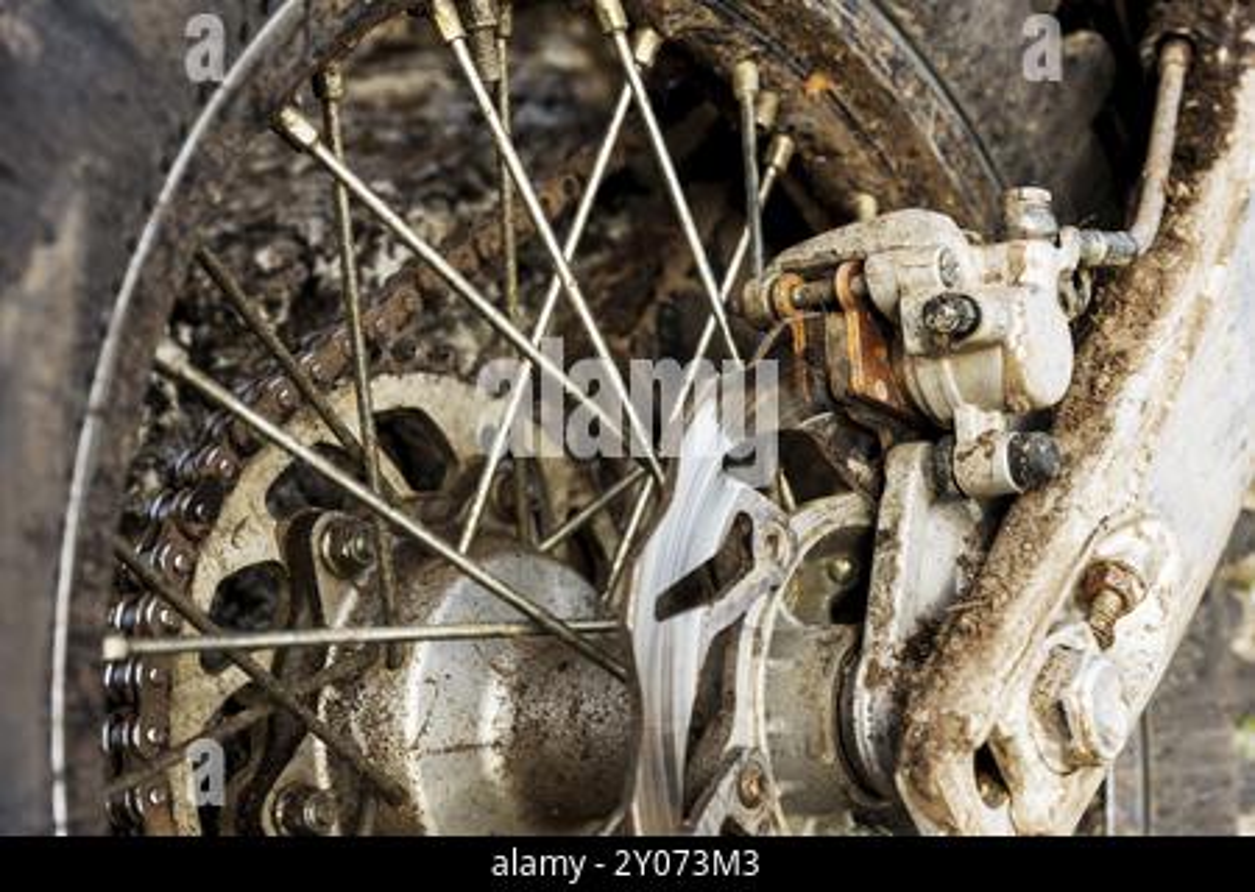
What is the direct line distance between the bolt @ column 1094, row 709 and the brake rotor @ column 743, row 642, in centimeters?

Approximately 10.6 cm.

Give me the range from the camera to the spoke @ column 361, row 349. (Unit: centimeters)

Roughly 103.7 cm.

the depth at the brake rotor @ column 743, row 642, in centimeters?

The depth is 101.7 cm.

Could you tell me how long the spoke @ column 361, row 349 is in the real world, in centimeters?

18.0 cm or so.

